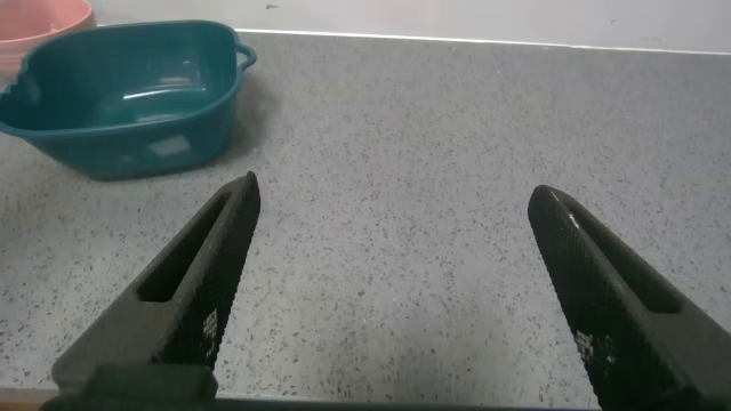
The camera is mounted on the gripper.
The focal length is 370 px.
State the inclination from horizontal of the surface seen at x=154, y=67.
72 deg
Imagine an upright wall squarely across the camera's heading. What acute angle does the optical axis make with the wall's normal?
47 deg
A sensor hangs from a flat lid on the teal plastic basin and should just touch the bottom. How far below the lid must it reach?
7.9cm
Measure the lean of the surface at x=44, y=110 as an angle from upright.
8 deg
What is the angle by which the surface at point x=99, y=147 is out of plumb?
16 deg
